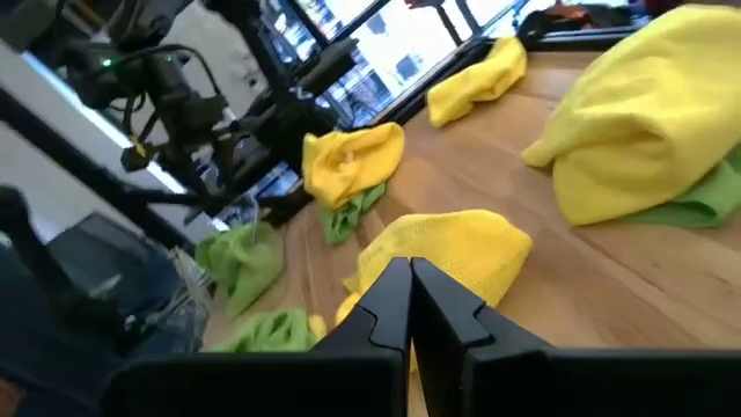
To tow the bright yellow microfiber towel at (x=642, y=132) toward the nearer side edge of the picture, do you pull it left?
no
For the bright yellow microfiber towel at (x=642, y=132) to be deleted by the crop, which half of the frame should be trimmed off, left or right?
right
